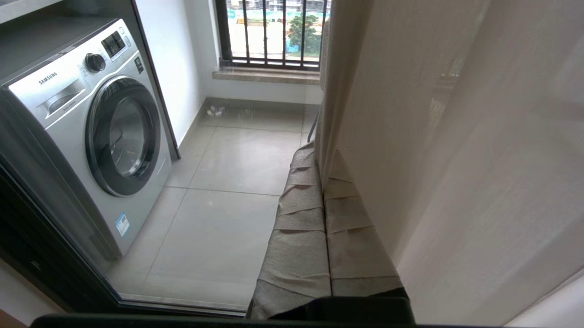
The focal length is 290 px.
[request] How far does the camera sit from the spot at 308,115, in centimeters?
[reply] Roughly 206.8 centimeters.
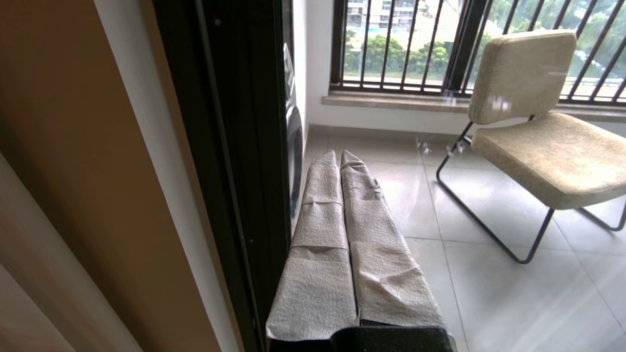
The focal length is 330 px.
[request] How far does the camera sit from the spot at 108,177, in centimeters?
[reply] Roughly 37.4 centimeters.
